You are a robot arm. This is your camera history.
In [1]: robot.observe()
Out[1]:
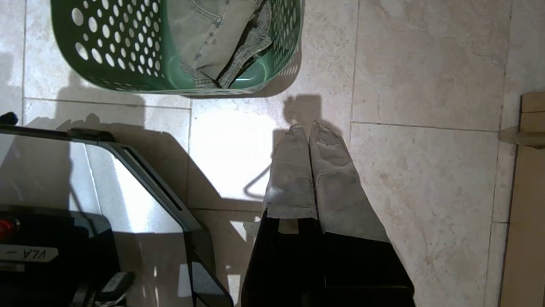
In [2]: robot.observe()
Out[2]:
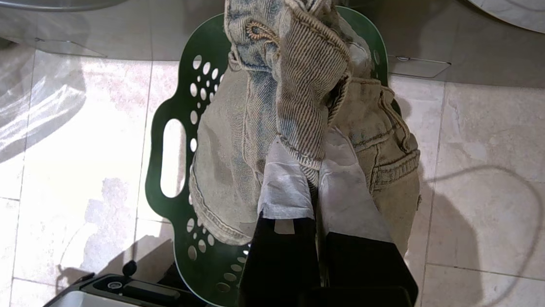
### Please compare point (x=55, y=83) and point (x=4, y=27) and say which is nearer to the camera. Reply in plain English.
Pretty sure it's point (x=4, y=27).

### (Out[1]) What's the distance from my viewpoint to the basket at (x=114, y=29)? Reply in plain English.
The camera is 45.2 centimetres from the basket at (x=114, y=29).

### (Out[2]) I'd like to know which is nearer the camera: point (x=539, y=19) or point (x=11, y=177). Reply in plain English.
point (x=539, y=19)

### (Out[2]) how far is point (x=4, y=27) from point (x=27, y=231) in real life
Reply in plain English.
Somewhere around 52.1 centimetres.

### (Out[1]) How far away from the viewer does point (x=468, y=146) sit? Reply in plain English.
Somewhere near 68.0 centimetres.

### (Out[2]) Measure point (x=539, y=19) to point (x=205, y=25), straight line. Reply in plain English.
38.9 centimetres

